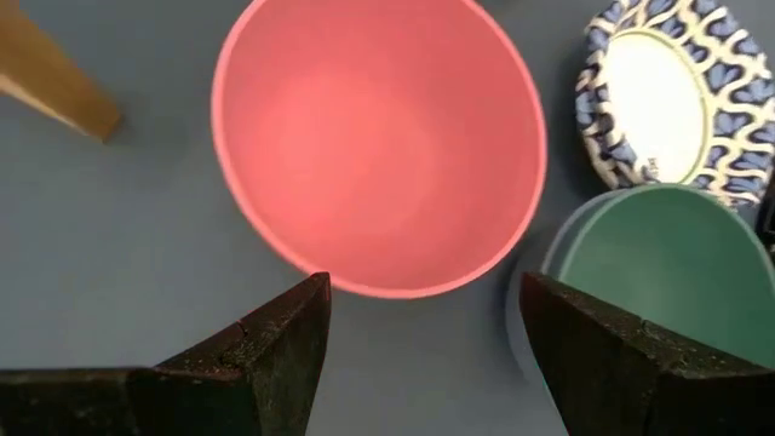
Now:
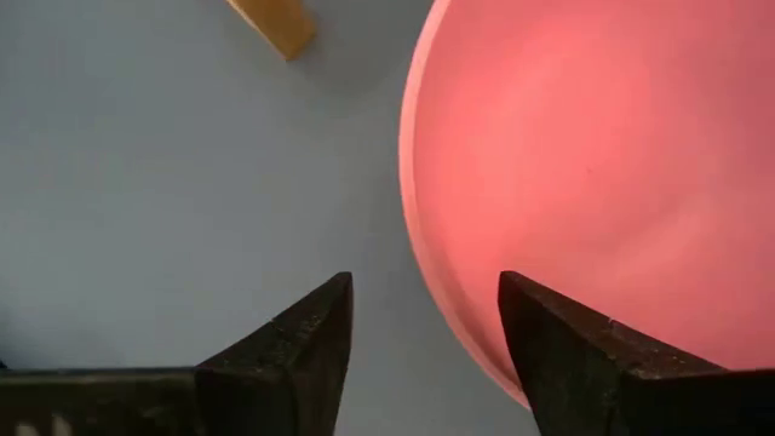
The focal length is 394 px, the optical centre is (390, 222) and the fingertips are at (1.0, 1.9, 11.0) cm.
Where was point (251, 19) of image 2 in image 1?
[68, 117]
